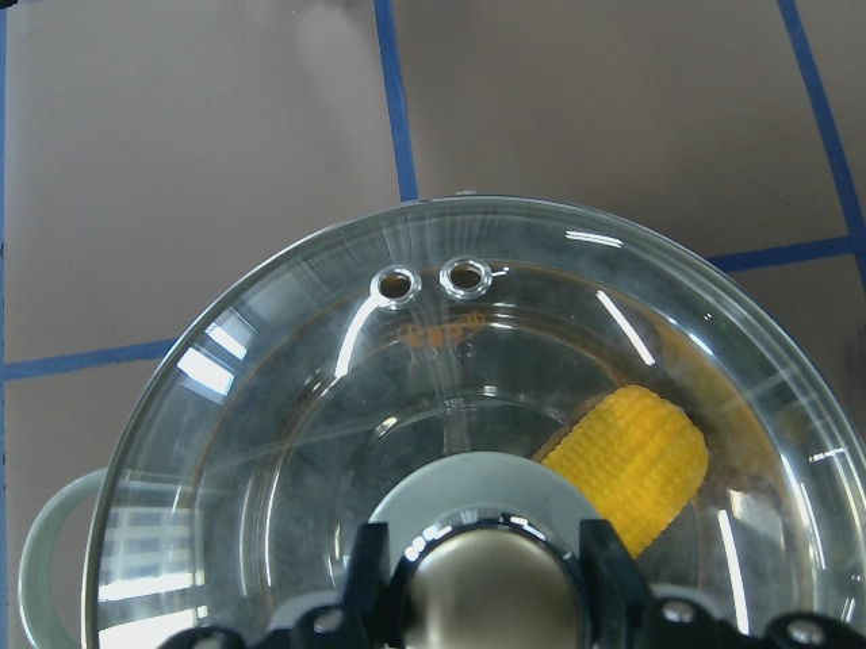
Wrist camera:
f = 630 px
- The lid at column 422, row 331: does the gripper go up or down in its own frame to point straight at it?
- Up
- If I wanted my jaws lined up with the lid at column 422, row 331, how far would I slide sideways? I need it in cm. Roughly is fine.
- Left: 2 cm
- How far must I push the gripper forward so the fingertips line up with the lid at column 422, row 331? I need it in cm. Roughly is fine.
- Roughly 9 cm
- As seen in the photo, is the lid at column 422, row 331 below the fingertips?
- No
